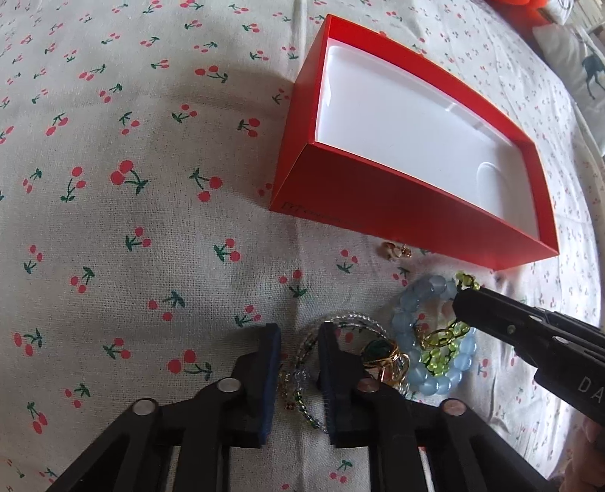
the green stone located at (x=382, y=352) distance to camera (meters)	0.13
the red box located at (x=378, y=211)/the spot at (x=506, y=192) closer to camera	red box located at (x=378, y=211)
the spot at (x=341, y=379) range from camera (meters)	0.08
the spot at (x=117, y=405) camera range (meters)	0.09
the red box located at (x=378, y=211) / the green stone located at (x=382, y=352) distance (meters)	0.07
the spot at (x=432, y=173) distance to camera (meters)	0.13
